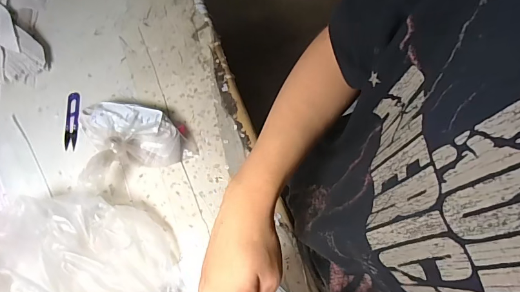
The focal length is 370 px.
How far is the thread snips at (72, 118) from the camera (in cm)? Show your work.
Endpoints: (73, 92), (68, 150)
True size ≈ 10.1 cm
Size in the image = √((73 - 68)² + (150 - 92)²) = 58 px
Depth = focal length × true size / size in the image = 370 × 10.1 / 58 = 64.4 cm
